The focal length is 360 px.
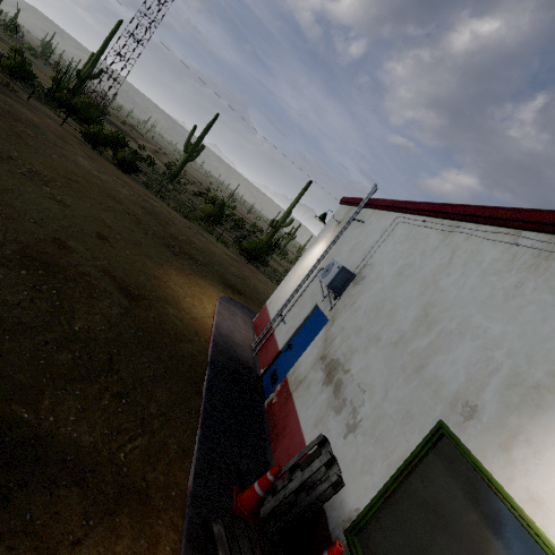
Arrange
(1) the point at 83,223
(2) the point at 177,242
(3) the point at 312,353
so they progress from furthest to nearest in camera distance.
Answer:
(2) the point at 177,242 > (1) the point at 83,223 > (3) the point at 312,353

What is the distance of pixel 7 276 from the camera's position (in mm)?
5420

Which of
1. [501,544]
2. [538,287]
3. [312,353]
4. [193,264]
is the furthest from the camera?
[193,264]

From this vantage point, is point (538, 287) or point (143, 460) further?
point (143, 460)

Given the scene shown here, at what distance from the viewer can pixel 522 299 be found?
3.84m

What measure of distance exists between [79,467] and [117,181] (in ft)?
55.7

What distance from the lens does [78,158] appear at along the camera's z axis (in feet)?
55.3

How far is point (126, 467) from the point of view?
4067mm

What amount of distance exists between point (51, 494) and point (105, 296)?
4.30m

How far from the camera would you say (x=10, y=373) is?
4.06 m

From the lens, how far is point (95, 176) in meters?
15.3

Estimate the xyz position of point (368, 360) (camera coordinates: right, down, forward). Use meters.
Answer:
(1.33, 1.20, 5.45)

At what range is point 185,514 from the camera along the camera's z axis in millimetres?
4108

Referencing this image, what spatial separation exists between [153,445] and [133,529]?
115 cm

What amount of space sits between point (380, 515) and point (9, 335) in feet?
15.6

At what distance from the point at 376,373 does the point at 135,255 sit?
298 inches

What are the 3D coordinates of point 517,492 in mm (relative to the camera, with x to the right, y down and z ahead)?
(1801, 1607, 2911)

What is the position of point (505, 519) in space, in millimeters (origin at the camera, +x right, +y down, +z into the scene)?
(1716, 1813, 2922)

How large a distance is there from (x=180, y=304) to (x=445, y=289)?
6.50 m

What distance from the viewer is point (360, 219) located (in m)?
9.25

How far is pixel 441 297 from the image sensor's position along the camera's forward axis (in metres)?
4.92

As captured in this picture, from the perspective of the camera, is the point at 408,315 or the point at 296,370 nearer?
the point at 408,315

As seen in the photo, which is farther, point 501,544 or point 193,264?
point 193,264
